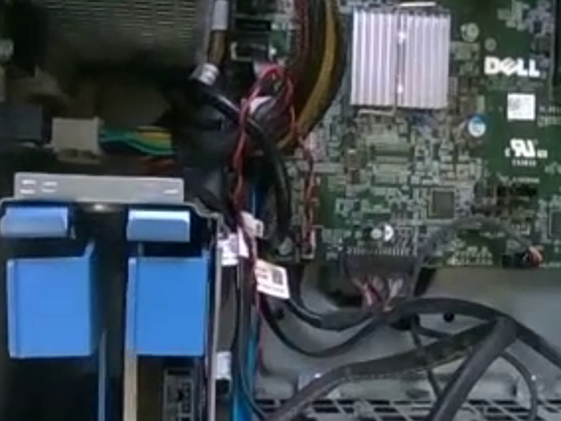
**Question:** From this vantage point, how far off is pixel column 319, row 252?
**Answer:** Maybe 354mm.

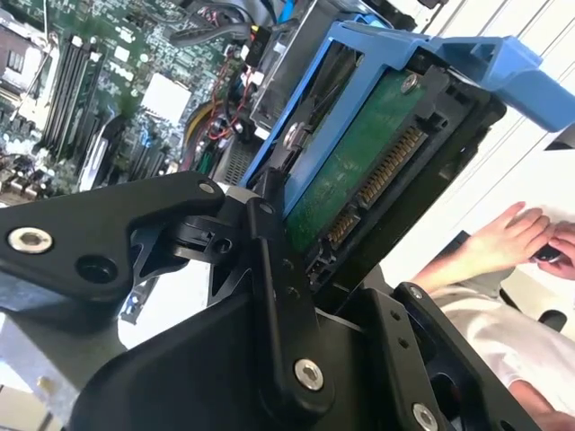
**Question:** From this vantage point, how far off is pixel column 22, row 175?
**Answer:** Maybe 450mm.

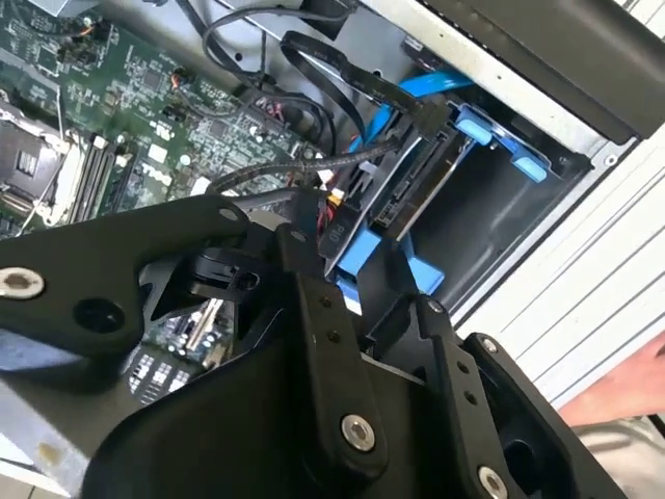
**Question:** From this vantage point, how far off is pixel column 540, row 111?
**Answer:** Maybe 167mm.

